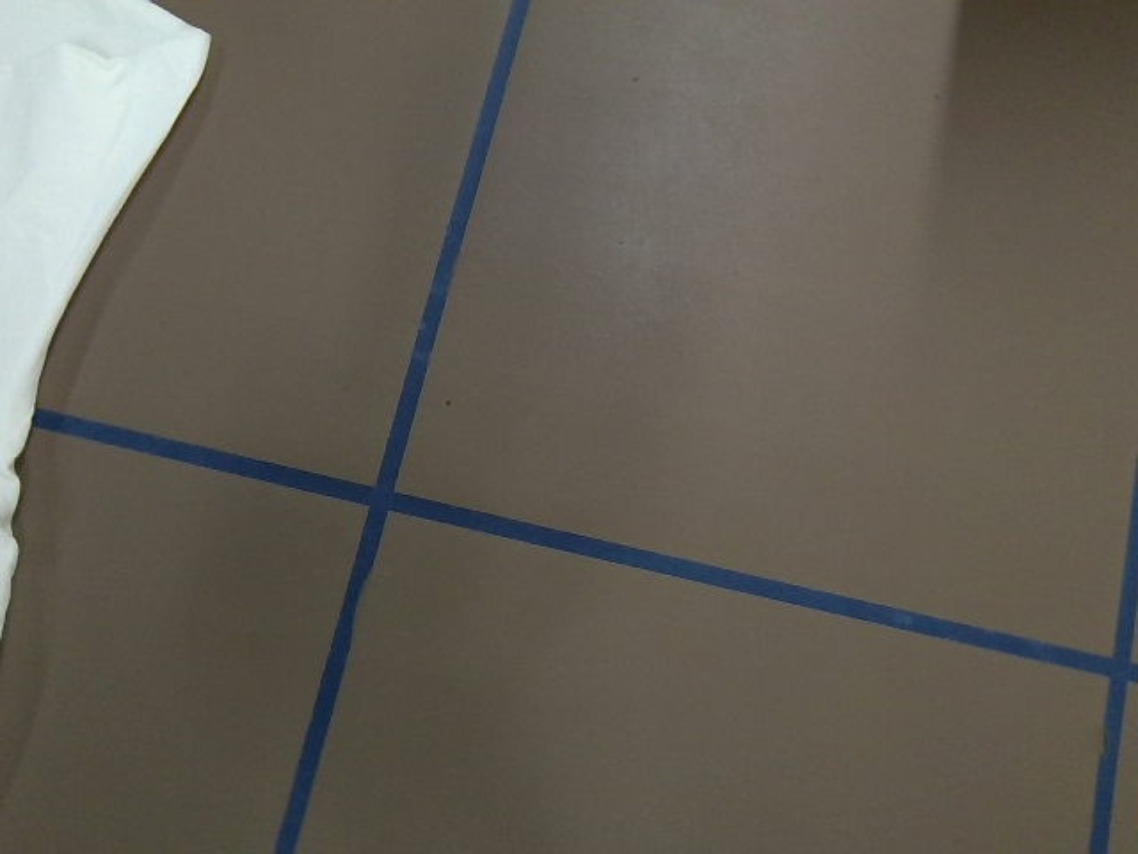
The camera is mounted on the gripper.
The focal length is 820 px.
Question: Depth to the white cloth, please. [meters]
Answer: 0.448 meters

